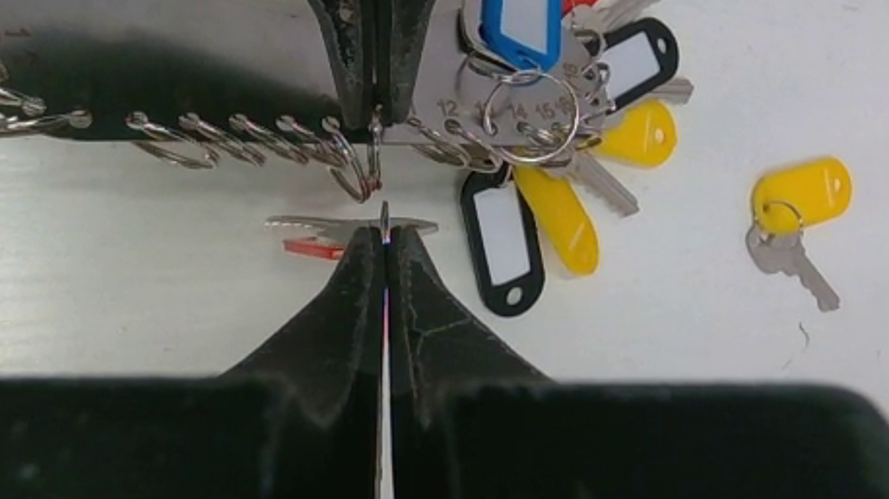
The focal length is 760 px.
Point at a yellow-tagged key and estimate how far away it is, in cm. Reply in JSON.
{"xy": [810, 193], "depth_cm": 26.8}
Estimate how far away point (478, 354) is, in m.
0.085
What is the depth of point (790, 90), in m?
0.270
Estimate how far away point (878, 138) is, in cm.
28.7
